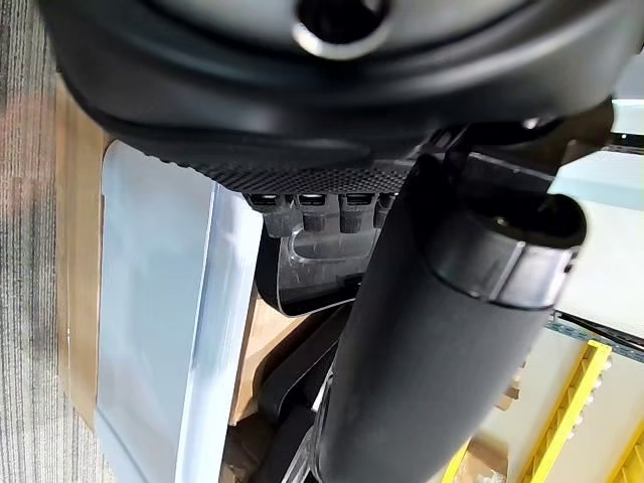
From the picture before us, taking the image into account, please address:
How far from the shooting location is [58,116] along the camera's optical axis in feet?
1.425

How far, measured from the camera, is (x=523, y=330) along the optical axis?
72 millimetres

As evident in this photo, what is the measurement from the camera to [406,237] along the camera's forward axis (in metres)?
0.071

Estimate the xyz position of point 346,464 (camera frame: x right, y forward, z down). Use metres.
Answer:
(0.003, 0.105, 0.071)

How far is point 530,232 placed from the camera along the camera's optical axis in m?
0.061

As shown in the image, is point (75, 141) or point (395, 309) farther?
point (75, 141)

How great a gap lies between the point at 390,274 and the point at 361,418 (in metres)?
0.050

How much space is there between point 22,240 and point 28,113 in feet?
0.593

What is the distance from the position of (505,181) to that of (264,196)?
0.085 metres

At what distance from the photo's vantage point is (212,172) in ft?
0.266

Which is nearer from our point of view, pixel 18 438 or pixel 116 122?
pixel 116 122

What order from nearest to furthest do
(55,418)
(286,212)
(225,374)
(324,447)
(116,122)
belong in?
(116,122) < (324,447) < (286,212) < (225,374) < (55,418)

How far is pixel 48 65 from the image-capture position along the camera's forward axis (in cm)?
41.0

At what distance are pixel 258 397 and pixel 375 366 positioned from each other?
1.142 feet

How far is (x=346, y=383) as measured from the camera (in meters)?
0.098

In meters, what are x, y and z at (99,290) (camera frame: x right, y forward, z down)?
(-0.342, 0.443, 0.050)

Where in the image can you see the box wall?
[162,333]

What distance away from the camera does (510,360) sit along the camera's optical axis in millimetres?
76
